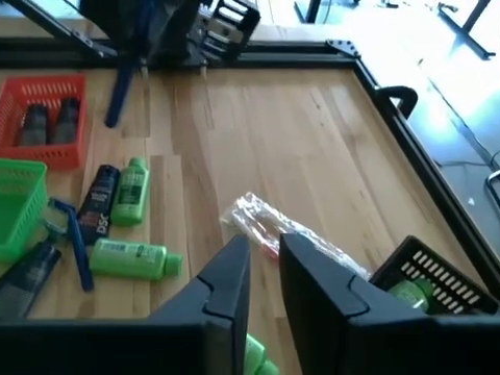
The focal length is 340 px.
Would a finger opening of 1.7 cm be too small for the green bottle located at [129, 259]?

Yes.

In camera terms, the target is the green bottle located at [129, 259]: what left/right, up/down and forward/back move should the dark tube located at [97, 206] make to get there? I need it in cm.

5.3 cm right / 5.5 cm down / 4.3 cm back.

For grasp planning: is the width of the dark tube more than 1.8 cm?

Yes.

